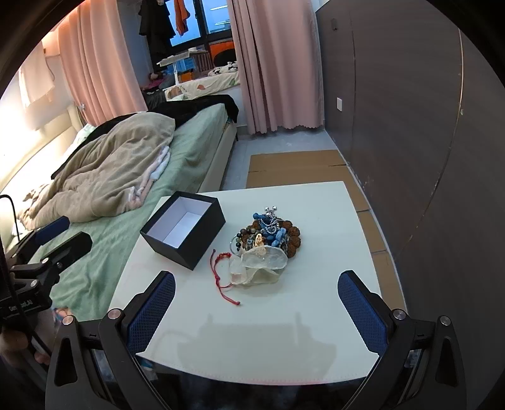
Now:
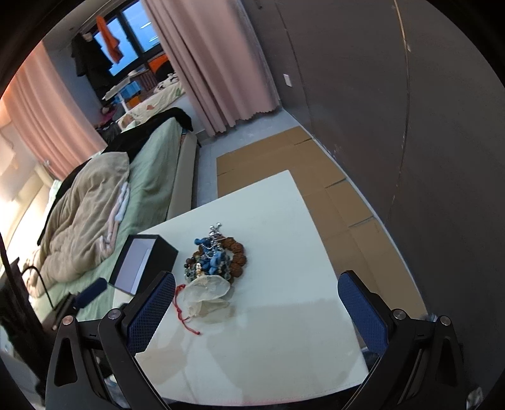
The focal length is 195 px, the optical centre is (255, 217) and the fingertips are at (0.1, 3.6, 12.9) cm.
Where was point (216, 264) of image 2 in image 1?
[280, 238]
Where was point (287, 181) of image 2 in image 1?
[340, 190]
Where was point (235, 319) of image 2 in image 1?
[277, 297]
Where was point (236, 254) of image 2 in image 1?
[293, 237]
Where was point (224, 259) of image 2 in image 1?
[284, 237]
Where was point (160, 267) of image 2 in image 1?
[206, 231]
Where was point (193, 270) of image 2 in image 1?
[250, 239]
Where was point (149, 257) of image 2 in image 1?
[202, 216]
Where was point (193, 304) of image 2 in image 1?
[245, 271]
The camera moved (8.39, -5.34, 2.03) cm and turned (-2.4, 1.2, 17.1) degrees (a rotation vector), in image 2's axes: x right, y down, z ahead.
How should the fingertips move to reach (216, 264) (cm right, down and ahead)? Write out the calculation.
Same point in image 1: (280, 238)
Lens distortion: small
Without the rotation = (280, 238) rotated by (2.4, -1.2, -17.1) degrees = (280, 222)
Shift in x = 280 - 216 = 64 px
Pixels from centre = 280 - 255 = 25 px
Depth = (focal length * move right - pixels from centre * move ahead) / shift = (195 * 8.39 - 25 * 2.03) / 64 = (1636.05 - 50.75) / 64 = 1585.3 / 64 = 24.8 cm
Right of the camera ≈ -5.1 cm
Down from the camera ≈ 6.3 cm
From the fingertips = (right, down, depth) - fingertips = (-5.1, 6.3, 24.8) - (0.1, 3.6, 12.9) = (-5.2, 2.7, 11.9) cm
Between the fingers? no
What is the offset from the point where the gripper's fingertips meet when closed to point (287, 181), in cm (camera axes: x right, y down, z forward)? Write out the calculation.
Same point in image 1: (340, 190)
Lens distortion: too large to triangulate
Depth by eye ≈ 34.5 cm
Right of the camera = (x - centre x) * depth / focal length = (287 - 255) * 34.5 / 195 = 5.7 cm
Down from the camera = (y - centre y) * depth / focal length = (181 - 217) * 34.5 / 195 = -6.4 cm
From the fingertips = (right, down, depth) - fingertips = (5.7, -6.4, 34.5) - (0.1, 3.6, 12.9) = (5.6, -10.0, 21.6) cm
Between the fingers? no
